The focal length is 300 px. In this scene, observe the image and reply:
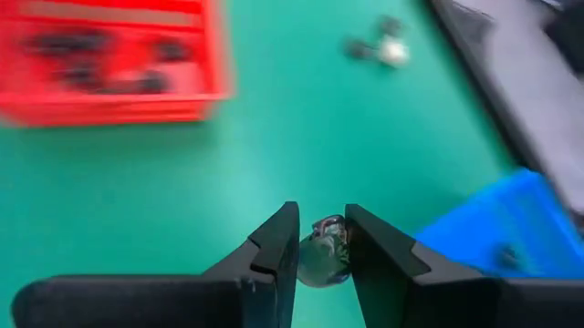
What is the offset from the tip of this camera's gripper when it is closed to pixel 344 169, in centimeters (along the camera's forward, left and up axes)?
(15.5, -3.2, 1.4)

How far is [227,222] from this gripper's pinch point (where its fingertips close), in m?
0.129

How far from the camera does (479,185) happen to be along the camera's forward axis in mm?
301

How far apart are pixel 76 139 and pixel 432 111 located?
0.330 metres

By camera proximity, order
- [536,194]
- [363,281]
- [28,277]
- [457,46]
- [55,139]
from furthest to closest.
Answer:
[457,46]
[536,194]
[55,139]
[28,277]
[363,281]

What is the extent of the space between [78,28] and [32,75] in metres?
0.049

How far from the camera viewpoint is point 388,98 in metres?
0.311

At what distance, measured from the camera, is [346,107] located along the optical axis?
291 mm

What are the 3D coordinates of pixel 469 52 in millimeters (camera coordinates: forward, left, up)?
(363, -214, 140)

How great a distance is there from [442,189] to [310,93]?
0.519 ft

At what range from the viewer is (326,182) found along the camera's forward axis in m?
0.254

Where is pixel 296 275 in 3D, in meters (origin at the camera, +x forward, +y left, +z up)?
(0.094, 0.000, -0.035)

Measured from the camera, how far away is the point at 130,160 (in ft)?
0.713

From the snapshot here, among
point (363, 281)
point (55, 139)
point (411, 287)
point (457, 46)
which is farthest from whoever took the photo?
point (457, 46)

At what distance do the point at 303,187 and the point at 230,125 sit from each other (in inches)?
3.19

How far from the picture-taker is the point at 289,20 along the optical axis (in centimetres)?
30.9

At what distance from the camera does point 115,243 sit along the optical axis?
0.195 metres

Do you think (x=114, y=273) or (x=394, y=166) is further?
(x=394, y=166)

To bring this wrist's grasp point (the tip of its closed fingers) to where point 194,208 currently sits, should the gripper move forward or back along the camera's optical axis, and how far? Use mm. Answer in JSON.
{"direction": "forward", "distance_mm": 109}

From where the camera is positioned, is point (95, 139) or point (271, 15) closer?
point (95, 139)

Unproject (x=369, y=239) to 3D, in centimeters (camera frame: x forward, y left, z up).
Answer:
(7.8, -1.9, -1.9)

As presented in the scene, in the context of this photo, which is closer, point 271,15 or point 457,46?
point 271,15

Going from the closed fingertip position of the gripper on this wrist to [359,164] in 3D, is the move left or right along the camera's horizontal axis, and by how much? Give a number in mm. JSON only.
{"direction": "right", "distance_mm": 48}

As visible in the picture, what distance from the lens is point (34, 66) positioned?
0.707ft

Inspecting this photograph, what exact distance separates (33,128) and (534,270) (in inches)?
17.23

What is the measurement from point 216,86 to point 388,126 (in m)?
0.176

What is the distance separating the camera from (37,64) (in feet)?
0.712
